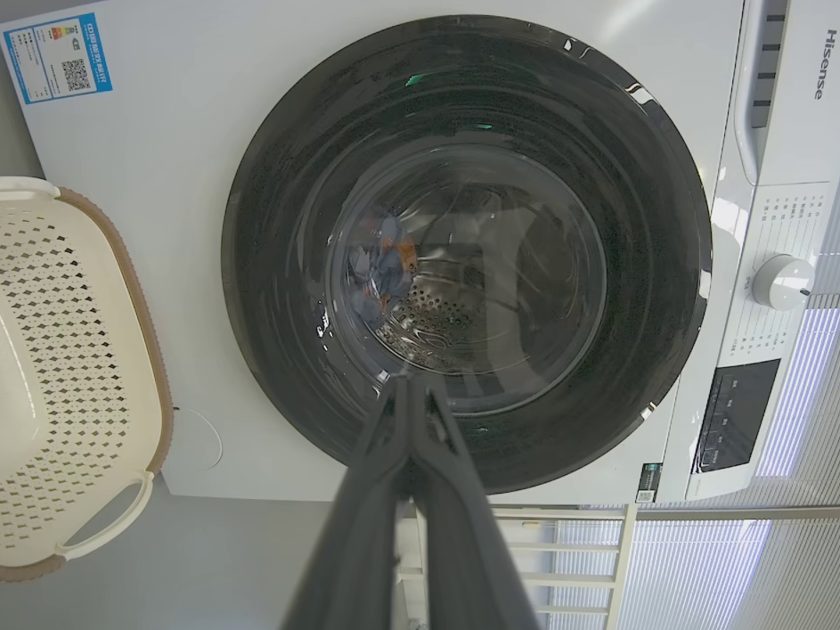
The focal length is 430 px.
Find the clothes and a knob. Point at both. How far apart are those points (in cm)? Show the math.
Clothes: pixel (380, 266), depth ~ 53.2 cm
Knob: pixel (778, 281), depth ~ 39.3 cm
Difference across the image ~ 38.5 cm
Depth difference = 53.2 - 39.3 = 13.9 cm
Distance = sqrt(difference across the image**2 + depth difference**2) = sqrt(38.5**2 + 13.9**2) = 40.9 cm
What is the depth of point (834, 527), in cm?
142.3
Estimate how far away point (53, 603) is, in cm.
42.5
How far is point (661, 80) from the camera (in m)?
0.33
